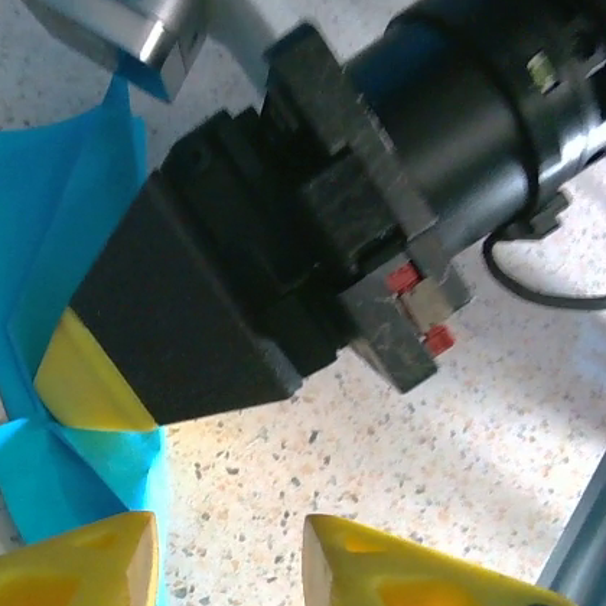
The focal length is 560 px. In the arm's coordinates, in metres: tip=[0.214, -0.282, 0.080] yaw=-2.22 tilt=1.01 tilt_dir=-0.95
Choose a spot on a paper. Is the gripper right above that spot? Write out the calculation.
Paper: at (25, 202)
Spot straight below the gripper: (116, 573)
Gap right in the image ≈ -0.043 m
Gap up in the image ≈ 0.111 m
Image right, in the arm's axes = (cos(yaw), sin(yaw)) = (cos(-2.22), sin(-2.22)) = (-0.605, -0.797)
Image up, in the arm's axes = (-sin(yaw), cos(yaw)) = (0.797, -0.605)
Move = gap right × image right + gap up × image up = -0.043 × (-0.605, -0.797) + 0.111 × (0.797, -0.605) = (0.114, -0.033) m
Target = tip + move = (0.214, -0.282) + (0.114, -0.033) = (0.328, -0.315) m
Length of the move = √(0.114² + (-0.033)²) = 0.119 m
Lined up (within 0.02 m)? 0.119 ≥ 0.02, so no
